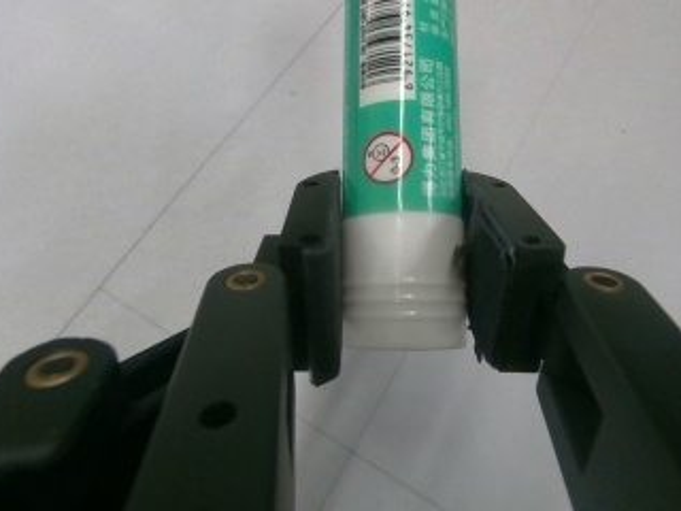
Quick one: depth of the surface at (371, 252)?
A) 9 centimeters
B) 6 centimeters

A

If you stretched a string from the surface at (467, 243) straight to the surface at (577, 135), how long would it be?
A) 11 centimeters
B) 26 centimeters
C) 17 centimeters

A

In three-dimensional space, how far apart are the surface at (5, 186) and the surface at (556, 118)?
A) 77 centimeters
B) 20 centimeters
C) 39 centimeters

B

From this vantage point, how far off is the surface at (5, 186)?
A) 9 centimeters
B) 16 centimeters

B

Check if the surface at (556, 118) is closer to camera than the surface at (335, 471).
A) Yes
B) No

B

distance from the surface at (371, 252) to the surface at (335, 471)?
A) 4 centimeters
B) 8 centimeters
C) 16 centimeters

B

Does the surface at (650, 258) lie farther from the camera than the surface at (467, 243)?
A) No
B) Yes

B

